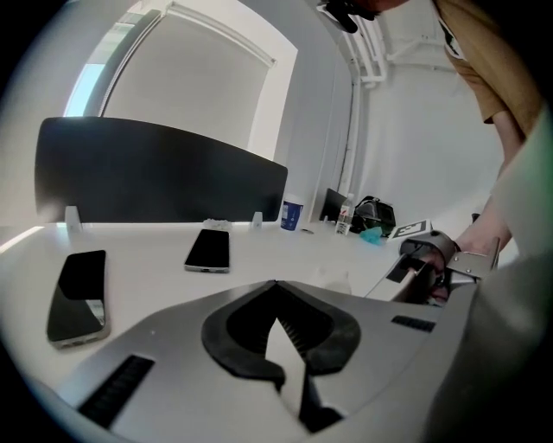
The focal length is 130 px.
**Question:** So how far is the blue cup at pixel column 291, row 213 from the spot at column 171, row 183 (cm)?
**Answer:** 38.8 centimetres.

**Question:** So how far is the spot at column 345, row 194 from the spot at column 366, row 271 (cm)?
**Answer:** 121.3 centimetres.

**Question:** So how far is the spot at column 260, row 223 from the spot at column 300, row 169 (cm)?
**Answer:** 47.8 centimetres.

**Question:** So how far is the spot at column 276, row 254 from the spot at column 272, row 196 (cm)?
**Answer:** 27.7 centimetres.

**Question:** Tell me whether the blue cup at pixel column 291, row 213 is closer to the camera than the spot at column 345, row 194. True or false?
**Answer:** True.

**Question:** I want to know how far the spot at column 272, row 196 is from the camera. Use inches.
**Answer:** 20.2 inches.

